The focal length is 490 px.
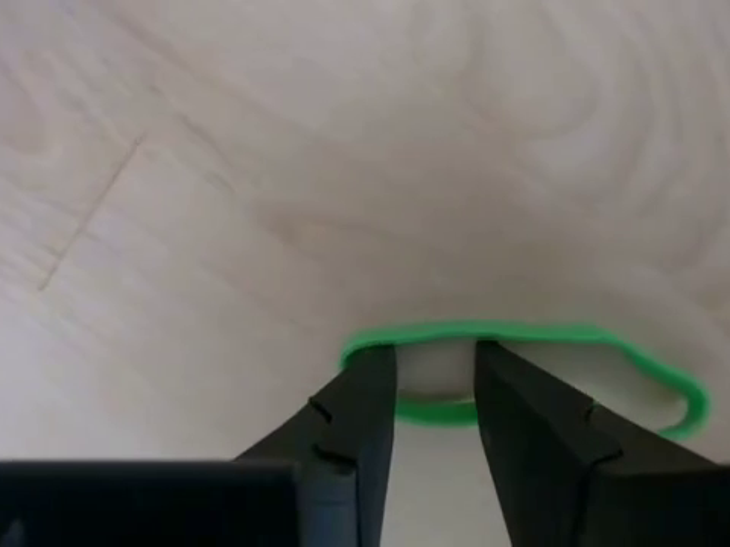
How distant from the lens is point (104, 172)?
102mm

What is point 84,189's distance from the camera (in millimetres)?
104

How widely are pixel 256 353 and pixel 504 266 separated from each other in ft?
0.185

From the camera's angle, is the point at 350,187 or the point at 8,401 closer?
the point at 350,187

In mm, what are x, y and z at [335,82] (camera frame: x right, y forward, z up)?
(-5, 91, 35)

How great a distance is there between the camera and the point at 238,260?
0.341ft

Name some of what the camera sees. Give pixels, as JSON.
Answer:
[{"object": "bright green band", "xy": [561, 357]}]

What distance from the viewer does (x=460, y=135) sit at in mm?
91

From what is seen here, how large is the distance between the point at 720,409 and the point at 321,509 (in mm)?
97

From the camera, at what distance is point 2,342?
0.117 meters

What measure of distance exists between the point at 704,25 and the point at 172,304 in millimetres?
114

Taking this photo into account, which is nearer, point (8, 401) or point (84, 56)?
point (84, 56)

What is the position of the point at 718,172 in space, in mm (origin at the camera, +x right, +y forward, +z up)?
(64, 87, 18)

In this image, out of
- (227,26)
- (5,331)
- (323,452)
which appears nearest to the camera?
(323,452)

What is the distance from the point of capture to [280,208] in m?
0.099

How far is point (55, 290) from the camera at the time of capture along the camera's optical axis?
0.111 m

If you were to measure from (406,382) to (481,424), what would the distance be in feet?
0.058

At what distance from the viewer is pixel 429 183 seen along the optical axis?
0.309 feet
